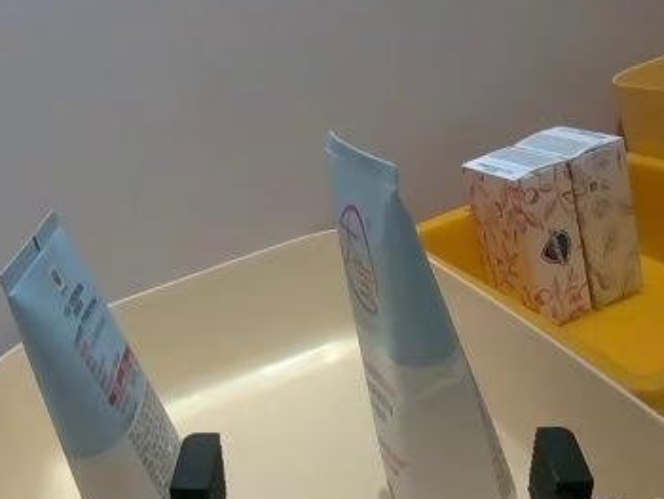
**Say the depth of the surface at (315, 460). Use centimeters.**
Roughly 39.1 cm from the viewpoint.

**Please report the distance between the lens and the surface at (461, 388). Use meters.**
It's 0.238 m away.

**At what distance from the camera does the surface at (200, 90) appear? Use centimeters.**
The camera is 45.5 cm from the surface at (200, 90).

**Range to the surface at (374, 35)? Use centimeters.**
That's 47.5 cm.

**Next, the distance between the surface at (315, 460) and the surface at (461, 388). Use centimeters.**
Estimated: 17.5 cm.

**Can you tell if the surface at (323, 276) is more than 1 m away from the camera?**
no

